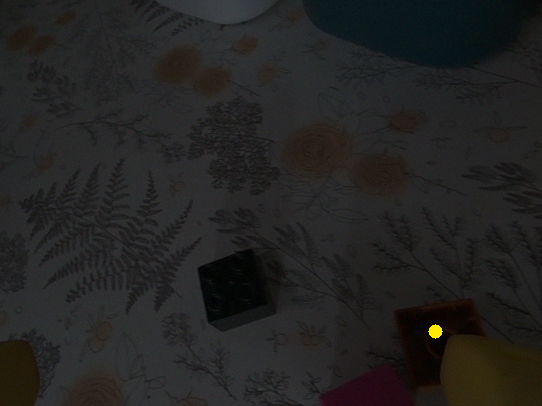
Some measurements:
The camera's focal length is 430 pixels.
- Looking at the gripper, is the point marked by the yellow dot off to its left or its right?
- Right
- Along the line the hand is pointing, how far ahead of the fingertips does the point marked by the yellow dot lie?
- 65 millimeters
